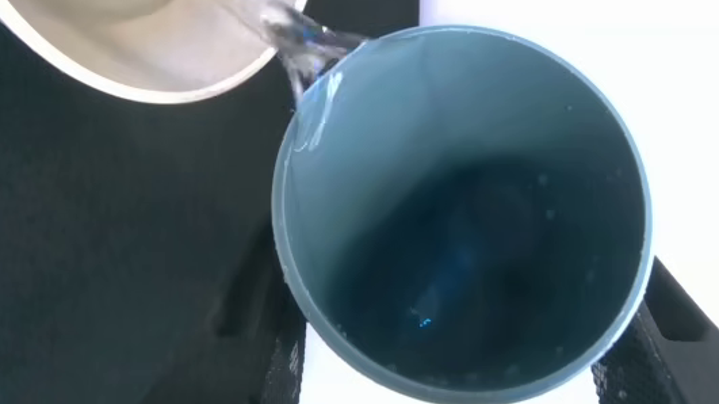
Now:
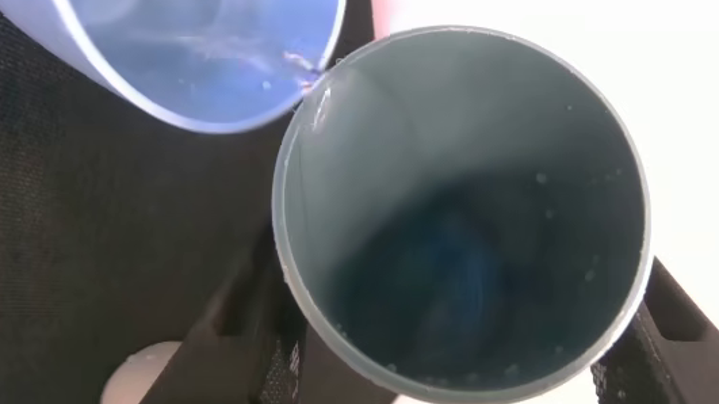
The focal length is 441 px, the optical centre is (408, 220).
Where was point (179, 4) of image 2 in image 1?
out of view
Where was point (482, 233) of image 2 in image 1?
moved
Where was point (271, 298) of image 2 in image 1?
on the gripper
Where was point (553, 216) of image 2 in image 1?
on the gripper
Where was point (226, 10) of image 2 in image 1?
out of view
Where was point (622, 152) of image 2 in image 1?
on the gripper
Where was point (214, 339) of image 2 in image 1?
on the gripper
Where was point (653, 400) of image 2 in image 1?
on the gripper
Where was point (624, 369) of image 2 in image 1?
on the gripper
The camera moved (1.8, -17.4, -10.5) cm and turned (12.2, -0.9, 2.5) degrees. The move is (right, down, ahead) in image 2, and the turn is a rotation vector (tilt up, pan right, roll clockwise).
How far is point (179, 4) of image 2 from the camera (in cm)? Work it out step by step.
Same point in image 1: out of view, so can't triangulate
Depth ~ 17.1 cm
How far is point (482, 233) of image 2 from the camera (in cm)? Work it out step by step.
Same point in image 1: it moved, so can't triangulate
Depth ~ 13.3 cm
